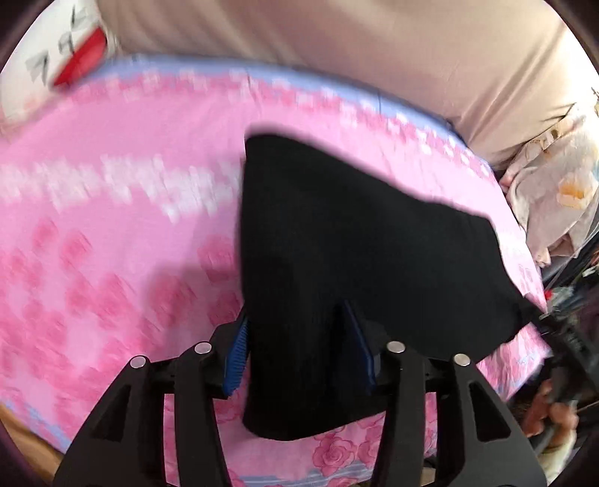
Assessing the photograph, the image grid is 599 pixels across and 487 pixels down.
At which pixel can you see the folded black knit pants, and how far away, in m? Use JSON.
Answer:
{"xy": [359, 240], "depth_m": 0.179}

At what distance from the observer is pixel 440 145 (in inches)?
18.05

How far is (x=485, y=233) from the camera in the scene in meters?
0.242

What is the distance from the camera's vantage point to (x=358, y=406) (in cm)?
11.5

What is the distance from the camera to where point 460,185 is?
1.279ft

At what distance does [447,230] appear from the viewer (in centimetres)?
22.2

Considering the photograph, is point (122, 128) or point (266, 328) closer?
point (266, 328)

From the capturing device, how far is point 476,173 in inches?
18.70

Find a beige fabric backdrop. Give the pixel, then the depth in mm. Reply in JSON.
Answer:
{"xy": [337, 49], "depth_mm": 328}

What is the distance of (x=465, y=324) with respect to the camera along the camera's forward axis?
0.551ft

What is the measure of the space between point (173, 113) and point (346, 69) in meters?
0.368

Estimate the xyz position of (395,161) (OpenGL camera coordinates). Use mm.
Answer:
(162, 137, -339)

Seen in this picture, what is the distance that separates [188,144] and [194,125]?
0.144ft

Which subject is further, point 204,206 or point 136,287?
point 204,206

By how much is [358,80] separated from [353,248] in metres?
0.464

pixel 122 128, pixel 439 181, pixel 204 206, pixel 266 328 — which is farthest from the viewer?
pixel 439 181

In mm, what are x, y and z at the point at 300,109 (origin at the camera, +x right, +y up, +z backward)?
(4, 227, -341)

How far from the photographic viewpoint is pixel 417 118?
1.593 ft

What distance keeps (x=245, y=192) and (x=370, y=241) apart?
0.362 ft
